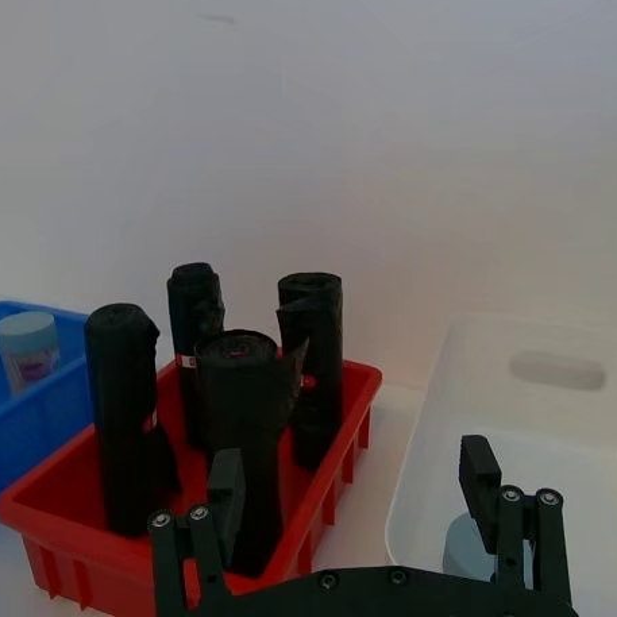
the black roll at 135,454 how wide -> 36 mm
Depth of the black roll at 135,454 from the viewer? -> 342 mm
